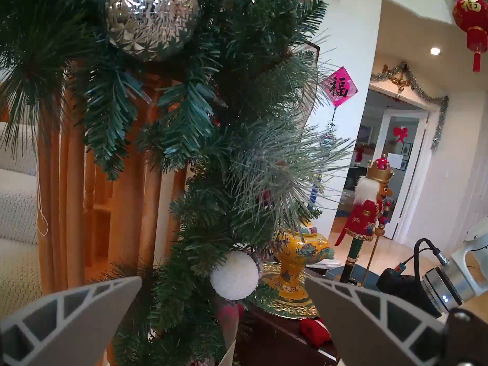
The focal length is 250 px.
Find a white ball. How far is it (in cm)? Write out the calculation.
Location: (233, 279)
Opposite edges: (220, 295), (252, 258)
Size in the image = √((252 - 220)² + (295 - 258)²) = 49 px
Physical size ≈ 6.7 cm
Depth = focal length · physical size / size in the image = 250 · 6.7 / 49 = 34.2 cm
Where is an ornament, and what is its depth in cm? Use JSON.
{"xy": [152, 4], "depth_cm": 15.1}
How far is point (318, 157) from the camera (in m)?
0.252
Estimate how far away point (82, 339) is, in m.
0.074
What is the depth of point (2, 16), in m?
0.138
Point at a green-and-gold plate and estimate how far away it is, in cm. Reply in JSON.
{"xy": [303, 308], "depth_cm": 57.1}
